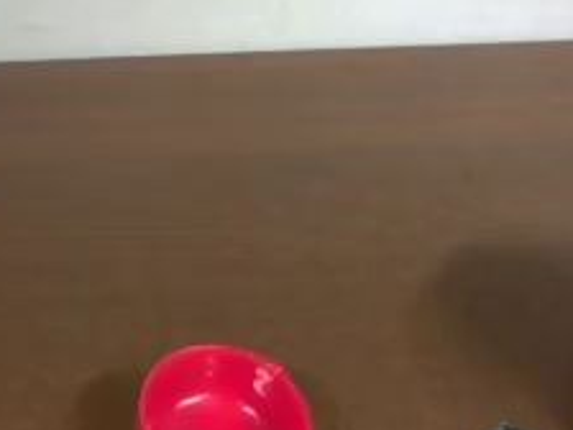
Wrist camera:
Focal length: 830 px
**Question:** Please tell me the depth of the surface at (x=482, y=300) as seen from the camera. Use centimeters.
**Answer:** Its depth is about 40.4 centimeters.

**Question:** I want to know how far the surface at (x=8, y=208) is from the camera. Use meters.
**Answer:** It's 0.433 meters away.

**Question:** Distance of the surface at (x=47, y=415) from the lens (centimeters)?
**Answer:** 31.7 centimeters from the camera.

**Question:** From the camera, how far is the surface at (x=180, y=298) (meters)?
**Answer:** It's about 0.385 meters away.

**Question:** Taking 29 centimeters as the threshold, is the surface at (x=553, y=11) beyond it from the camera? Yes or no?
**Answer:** yes

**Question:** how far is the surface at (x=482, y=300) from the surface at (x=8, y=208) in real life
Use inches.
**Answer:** Close to 9.4 inches.

